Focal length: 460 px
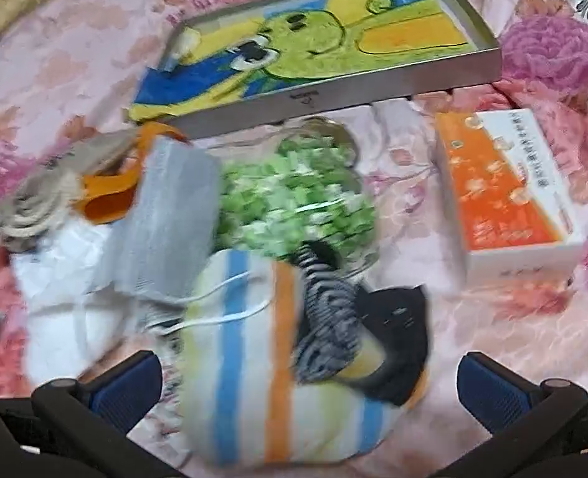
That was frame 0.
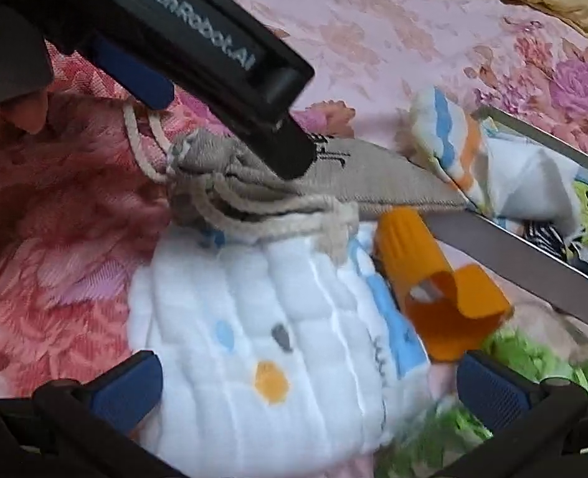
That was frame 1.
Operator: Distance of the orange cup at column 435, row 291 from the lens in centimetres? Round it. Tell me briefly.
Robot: Roughly 18 centimeters.
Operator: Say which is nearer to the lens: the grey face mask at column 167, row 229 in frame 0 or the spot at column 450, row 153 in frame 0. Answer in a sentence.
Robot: The grey face mask at column 167, row 229 in frame 0 is nearer the lens.
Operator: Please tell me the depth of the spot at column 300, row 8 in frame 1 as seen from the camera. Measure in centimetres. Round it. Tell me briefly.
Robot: 41 centimeters, roughly.
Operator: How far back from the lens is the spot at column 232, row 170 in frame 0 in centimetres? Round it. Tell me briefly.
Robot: 33 centimeters or so.
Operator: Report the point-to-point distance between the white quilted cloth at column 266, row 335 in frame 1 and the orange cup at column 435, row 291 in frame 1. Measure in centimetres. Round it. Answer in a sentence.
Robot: It's about 7 centimeters.
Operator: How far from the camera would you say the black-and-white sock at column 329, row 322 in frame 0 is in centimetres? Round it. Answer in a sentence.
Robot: It's roughly 21 centimeters from the lens.
